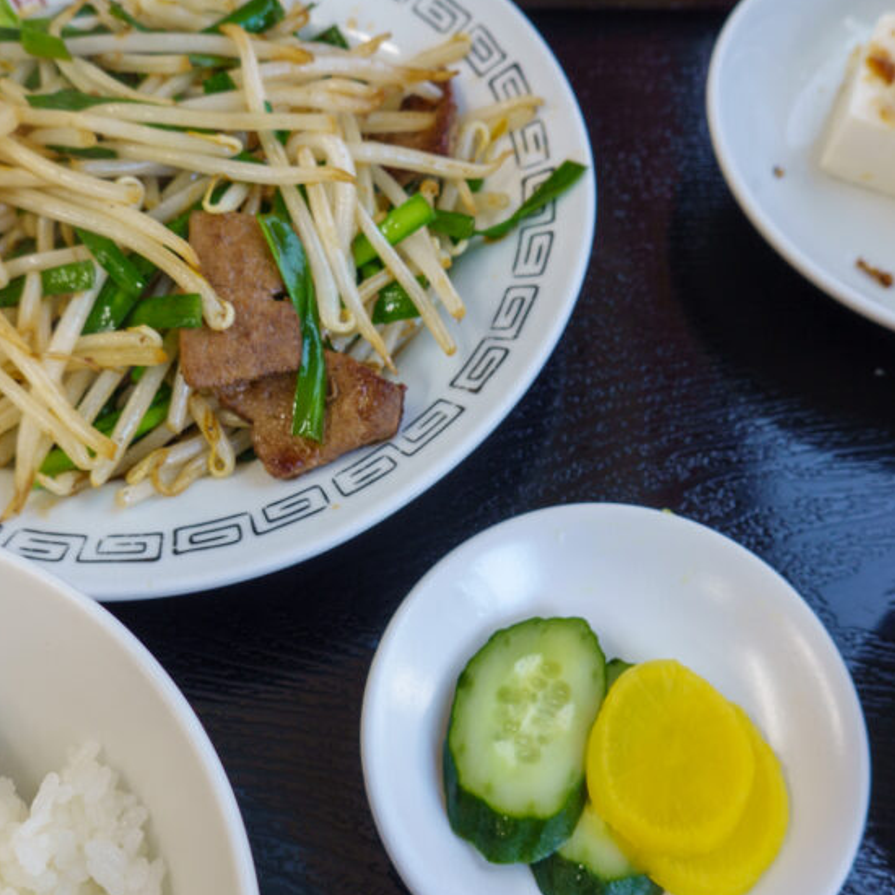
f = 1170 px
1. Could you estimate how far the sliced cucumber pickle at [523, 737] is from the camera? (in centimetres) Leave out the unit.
20.0
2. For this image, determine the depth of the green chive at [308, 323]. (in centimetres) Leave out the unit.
24.3
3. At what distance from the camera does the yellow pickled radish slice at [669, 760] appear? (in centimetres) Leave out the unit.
19.9
